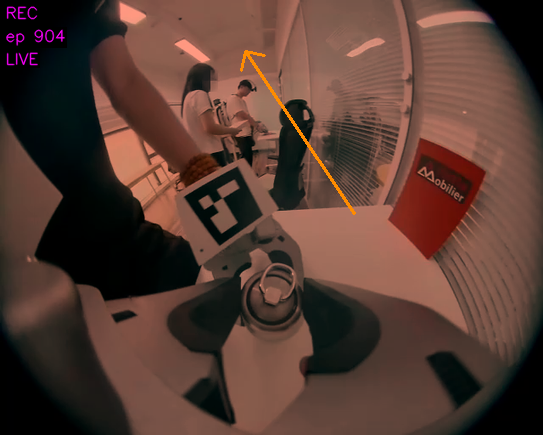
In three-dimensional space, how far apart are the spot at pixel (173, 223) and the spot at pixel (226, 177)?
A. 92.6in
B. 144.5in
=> A.
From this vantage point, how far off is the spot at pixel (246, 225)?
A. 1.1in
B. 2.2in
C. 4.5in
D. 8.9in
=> C.
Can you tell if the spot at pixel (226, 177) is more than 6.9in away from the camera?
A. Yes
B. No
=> B.
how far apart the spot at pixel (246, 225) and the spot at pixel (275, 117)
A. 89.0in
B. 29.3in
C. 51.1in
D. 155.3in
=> D.
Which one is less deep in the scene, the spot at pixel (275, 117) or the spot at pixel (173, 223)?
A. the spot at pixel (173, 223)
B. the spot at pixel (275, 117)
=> A.
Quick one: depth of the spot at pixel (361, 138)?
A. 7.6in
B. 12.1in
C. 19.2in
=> C.
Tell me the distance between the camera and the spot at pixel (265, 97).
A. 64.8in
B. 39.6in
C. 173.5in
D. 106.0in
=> D.
